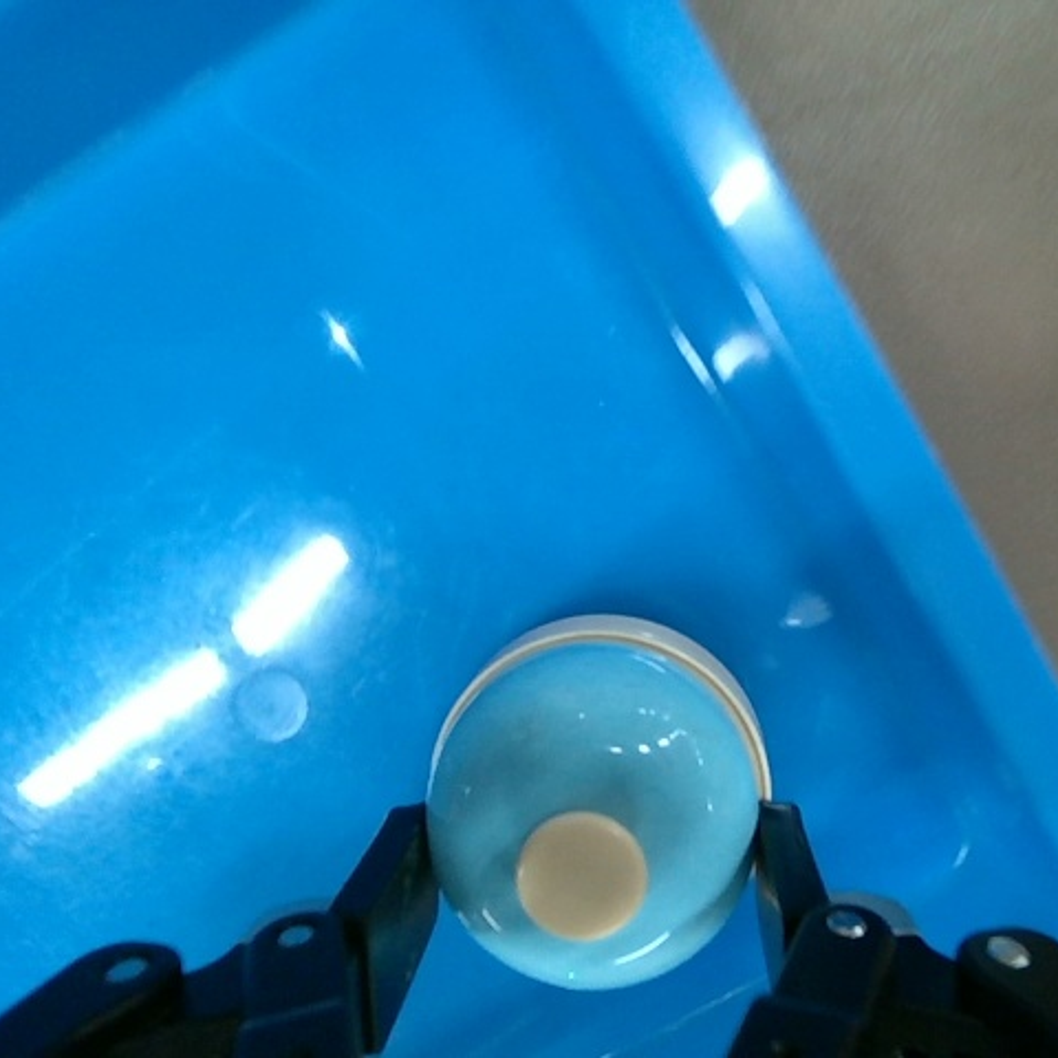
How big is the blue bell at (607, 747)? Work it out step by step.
Physical size ≈ 6.0 cm
Edges: (552, 981), (637, 621)
Size in the image = √((637 - 552)² + (981 - 621)²) = 370 px
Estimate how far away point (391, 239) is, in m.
0.17
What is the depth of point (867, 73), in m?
0.16
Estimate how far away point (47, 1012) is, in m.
0.10
